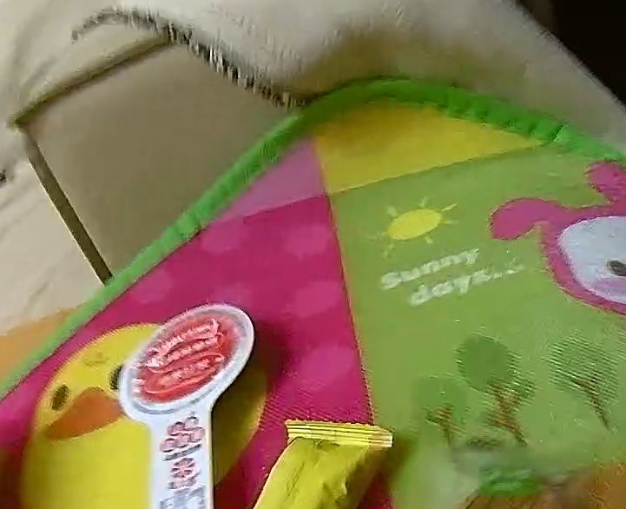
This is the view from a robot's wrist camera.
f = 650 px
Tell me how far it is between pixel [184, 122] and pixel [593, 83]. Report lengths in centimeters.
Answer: 20.1
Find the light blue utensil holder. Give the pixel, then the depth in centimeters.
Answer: can't see any light blue utensil holder
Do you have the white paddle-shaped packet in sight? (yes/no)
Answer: yes
